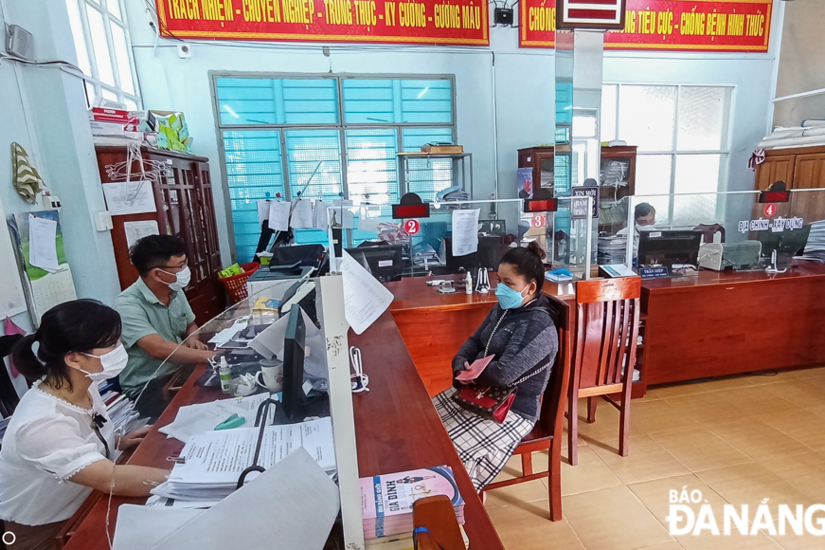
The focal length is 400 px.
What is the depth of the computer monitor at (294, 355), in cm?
97.1
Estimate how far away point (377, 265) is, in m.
2.654
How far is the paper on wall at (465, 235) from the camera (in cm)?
242.8
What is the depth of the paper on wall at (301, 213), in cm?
393.2
